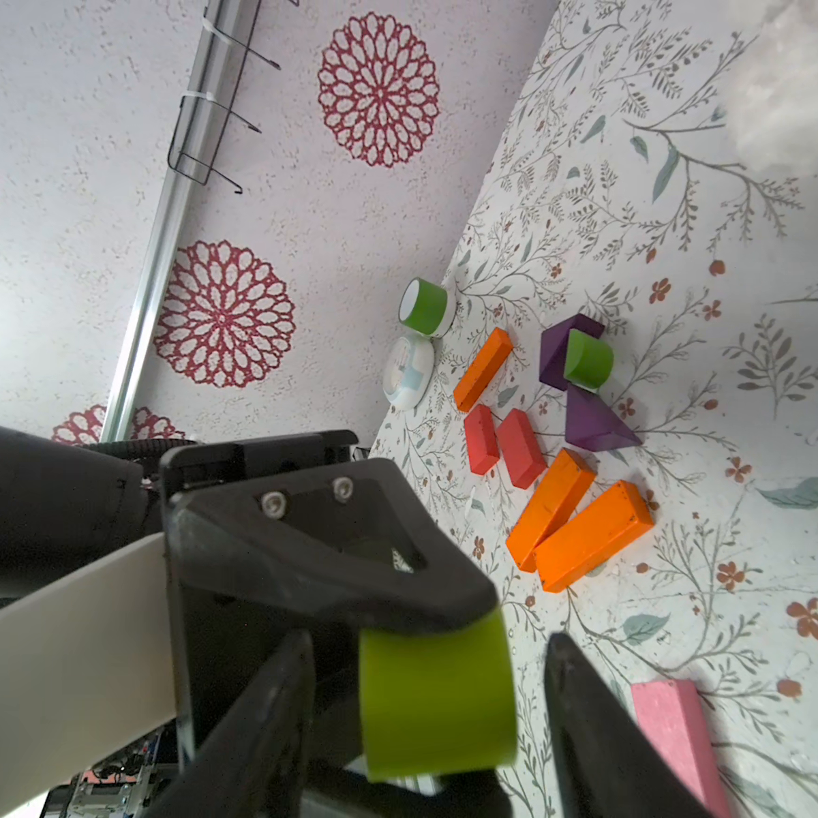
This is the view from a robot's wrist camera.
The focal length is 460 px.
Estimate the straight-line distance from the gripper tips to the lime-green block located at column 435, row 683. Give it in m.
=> 0.011
